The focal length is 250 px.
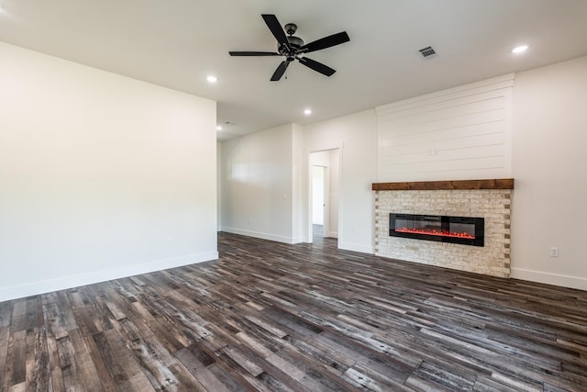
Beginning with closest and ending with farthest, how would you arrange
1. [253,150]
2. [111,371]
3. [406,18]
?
1. [111,371]
2. [406,18]
3. [253,150]

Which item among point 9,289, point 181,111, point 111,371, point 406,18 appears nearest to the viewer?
point 111,371

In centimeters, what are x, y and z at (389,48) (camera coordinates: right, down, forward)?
(120, -184, 316)

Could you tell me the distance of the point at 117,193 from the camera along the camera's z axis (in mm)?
3934

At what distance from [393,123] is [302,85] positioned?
82.0 inches

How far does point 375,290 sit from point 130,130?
4.40 meters

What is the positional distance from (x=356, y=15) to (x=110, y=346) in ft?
12.6

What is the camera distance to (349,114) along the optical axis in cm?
580

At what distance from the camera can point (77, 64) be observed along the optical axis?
3.59 metres

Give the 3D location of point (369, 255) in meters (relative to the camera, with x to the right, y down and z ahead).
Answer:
(1.57, 1.24, 5.27)

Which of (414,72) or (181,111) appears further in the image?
(181,111)

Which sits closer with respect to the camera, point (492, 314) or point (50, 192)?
point (492, 314)

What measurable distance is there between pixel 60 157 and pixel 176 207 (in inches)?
67.5

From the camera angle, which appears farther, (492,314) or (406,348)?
(492,314)

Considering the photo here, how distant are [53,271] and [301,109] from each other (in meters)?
4.91

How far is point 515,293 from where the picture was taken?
10.8 feet

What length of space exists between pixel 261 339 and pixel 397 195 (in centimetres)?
385

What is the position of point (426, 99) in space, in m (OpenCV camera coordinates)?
(2.45, -1.77, 4.66)

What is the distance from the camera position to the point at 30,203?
3.27 metres

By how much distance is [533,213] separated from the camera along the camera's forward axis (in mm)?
3756

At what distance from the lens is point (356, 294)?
3.26 m

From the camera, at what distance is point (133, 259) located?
4.07m

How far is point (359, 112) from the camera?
222 inches
